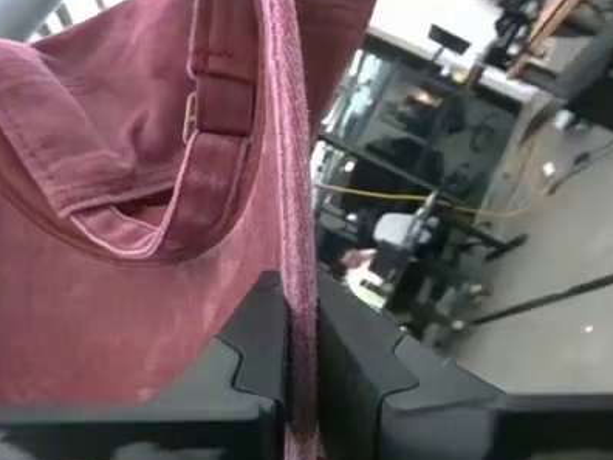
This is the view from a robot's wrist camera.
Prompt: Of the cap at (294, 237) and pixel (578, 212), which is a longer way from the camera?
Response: The farther one is pixel (578, 212).

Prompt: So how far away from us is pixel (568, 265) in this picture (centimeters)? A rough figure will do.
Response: Its depth is about 311cm.

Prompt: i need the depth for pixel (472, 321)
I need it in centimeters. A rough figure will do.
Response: Somewhere near 400cm.

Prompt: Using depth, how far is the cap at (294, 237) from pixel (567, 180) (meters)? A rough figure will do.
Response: 4.03m or so.

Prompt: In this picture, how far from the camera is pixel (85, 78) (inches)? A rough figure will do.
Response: Around 8in.

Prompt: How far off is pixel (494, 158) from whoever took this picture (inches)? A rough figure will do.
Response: The camera is 187in from pixel (494, 158).

